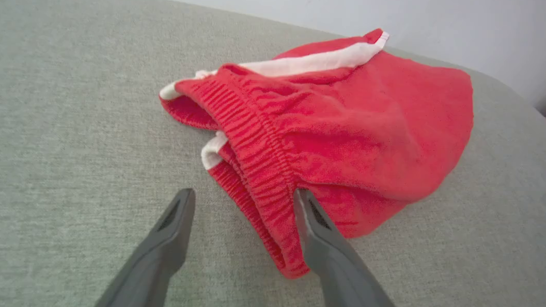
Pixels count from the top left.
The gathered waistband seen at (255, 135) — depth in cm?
10.6
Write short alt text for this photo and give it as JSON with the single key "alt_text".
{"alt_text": "A gripper reaching toward a crumpled red garment with white trim on a grey-green surface"}
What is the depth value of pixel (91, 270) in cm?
9.3
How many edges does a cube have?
A cube has 12 edges.
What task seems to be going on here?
The gripper seems to be picking up or handling a piece of clothing.
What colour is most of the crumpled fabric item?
Most of the fabric item is red.
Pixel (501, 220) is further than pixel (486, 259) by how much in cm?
2.5
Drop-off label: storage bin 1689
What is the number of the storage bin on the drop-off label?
The storage bin number is 1689.
